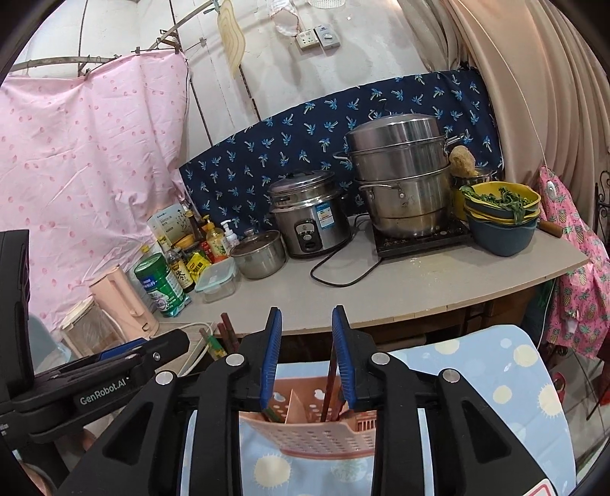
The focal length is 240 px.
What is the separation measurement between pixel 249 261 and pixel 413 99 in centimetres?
86.8

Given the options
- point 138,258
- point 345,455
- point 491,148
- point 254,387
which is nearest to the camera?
point 254,387

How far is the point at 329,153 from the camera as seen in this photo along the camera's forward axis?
2.866 feet

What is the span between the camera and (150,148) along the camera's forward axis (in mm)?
787

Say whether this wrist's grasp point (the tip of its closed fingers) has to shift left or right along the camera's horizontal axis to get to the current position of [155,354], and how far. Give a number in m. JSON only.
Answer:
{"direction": "left", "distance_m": 0.093}

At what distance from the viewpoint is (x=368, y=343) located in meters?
0.090

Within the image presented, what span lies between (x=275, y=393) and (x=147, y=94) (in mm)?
1234

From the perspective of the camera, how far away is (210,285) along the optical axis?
70.6cm

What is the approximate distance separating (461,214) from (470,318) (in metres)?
0.323

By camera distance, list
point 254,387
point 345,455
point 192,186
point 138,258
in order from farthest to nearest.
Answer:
point 192,186
point 138,258
point 345,455
point 254,387

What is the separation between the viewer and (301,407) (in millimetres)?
269

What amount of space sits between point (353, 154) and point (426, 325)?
503mm

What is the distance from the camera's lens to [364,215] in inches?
38.75

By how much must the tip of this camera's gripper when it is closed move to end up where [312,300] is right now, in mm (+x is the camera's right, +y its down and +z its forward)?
(12, 74, 463)

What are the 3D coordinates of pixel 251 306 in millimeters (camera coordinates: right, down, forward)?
(-159, 142, 652)

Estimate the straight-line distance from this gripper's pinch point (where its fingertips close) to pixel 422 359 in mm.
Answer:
344

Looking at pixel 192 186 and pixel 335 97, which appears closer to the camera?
pixel 335 97

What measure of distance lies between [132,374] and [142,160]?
1.037 meters

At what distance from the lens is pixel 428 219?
0.564 metres

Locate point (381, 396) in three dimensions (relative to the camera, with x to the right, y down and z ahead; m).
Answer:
(0.023, 0.044, 0.062)

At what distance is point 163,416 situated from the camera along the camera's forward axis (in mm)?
47

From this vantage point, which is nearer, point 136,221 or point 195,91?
point 136,221

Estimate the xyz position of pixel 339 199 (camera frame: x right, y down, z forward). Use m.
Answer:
(0.108, -0.186, 0.757)

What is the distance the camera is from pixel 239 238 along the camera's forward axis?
1.151m

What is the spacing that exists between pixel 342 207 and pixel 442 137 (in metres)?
0.403

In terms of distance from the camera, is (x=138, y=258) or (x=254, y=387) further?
(x=138, y=258)

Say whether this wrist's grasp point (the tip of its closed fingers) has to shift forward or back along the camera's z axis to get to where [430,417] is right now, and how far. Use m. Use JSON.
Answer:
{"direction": "back", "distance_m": 0.070}
